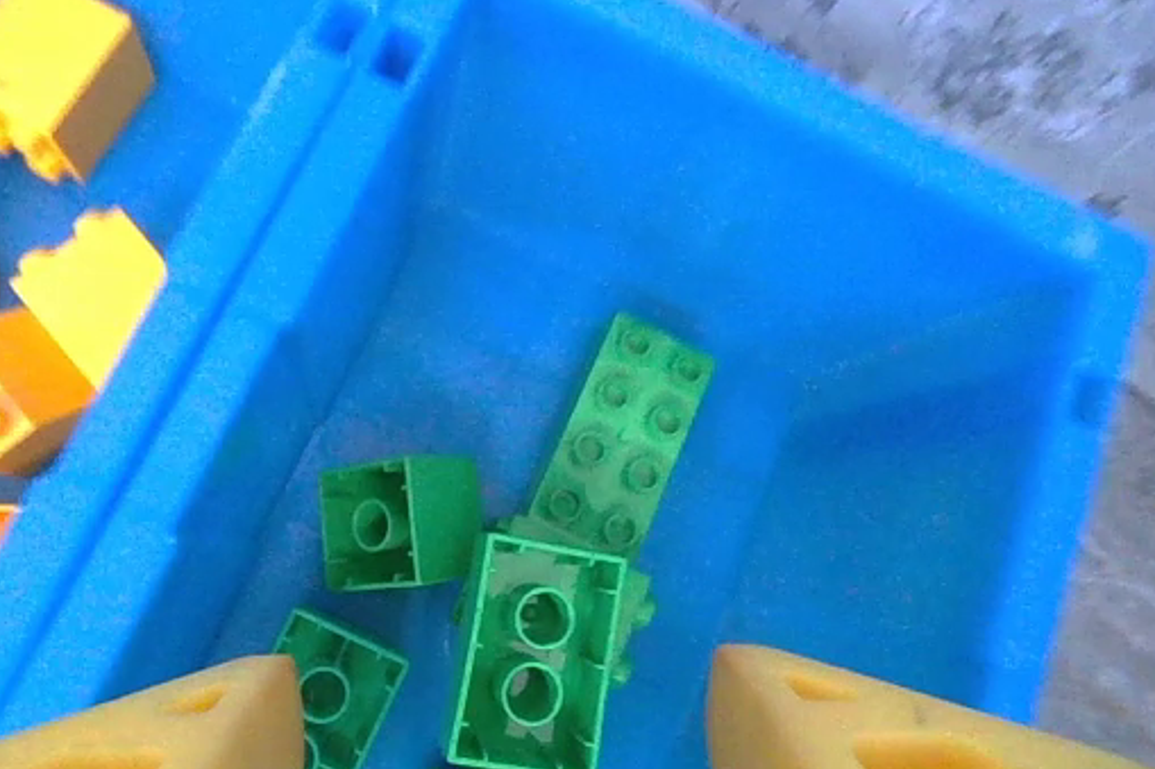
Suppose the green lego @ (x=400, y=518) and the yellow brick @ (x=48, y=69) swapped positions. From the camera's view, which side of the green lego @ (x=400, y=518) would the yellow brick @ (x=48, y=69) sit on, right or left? Right
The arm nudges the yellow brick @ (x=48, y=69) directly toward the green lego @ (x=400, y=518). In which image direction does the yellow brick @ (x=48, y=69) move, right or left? Right
